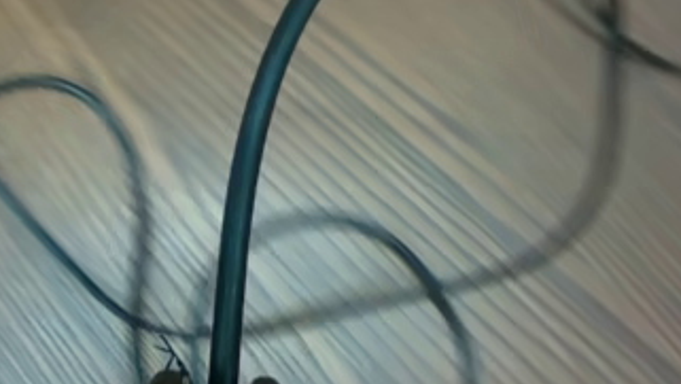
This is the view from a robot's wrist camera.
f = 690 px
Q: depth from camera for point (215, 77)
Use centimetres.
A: Roughly 33.0 centimetres
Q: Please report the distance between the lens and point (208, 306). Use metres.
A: Roughly 0.313 metres
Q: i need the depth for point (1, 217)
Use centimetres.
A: Roughly 29.9 centimetres
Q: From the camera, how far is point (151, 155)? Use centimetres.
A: Roughly 31.8 centimetres
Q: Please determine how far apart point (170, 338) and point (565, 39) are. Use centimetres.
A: Roughly 24.9 centimetres
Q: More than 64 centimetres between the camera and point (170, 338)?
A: No
